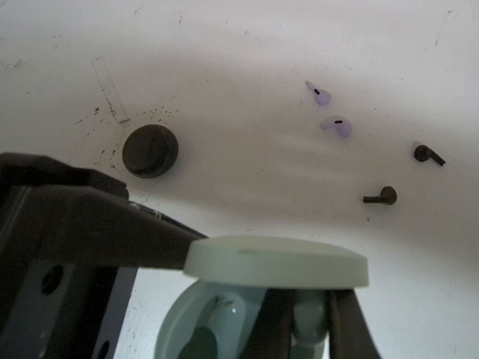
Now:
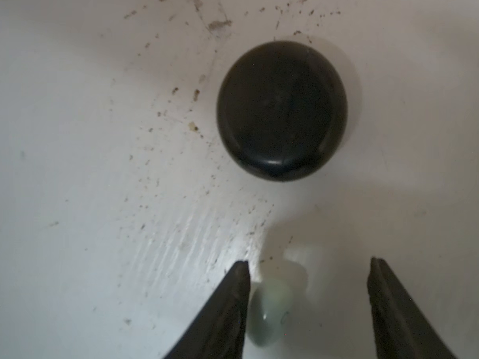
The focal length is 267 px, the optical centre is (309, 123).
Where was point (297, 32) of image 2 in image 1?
[160, 120]
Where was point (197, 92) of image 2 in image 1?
[114, 151]
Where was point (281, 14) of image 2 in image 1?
[152, 113]
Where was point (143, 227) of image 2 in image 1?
hidden
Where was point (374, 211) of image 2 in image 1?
[192, 184]
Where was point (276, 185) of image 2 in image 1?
[151, 183]
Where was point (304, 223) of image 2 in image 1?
[164, 196]
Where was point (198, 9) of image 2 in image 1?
[114, 115]
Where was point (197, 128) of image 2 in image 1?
[114, 166]
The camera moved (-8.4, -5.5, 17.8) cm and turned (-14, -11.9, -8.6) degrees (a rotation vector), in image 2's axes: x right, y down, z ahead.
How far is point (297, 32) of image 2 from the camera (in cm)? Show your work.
In image 1: (160, 120)
Lens distortion: small, but non-square pixels can throw off triangulation
Estimated depth ~ 11.4 cm
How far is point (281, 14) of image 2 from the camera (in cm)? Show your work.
In image 1: (152, 113)
Lens distortion: small, but non-square pixels can throw off triangulation
Estimated depth ~ 11.6 cm
